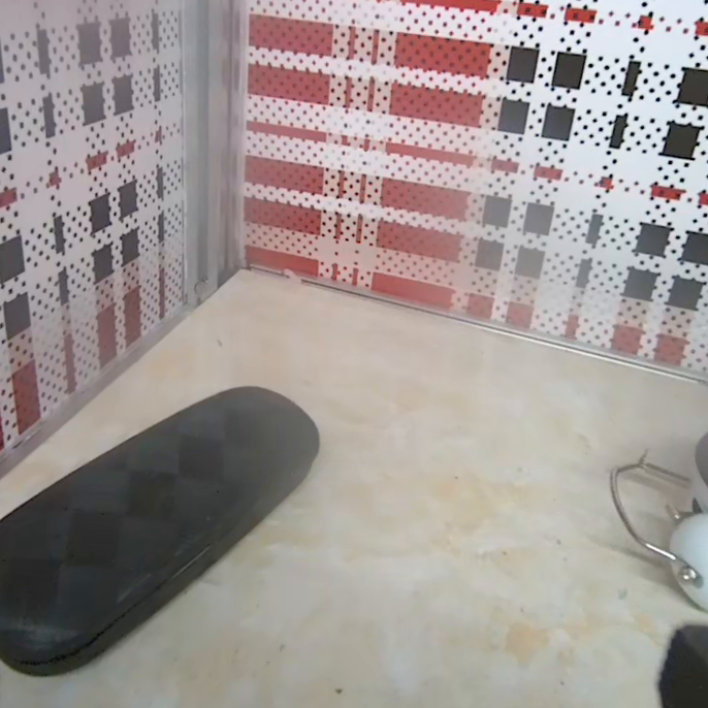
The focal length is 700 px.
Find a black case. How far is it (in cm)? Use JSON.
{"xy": [141, 527], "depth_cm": 27.1}
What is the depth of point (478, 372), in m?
0.447
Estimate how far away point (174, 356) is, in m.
0.434
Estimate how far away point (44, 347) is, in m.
0.435
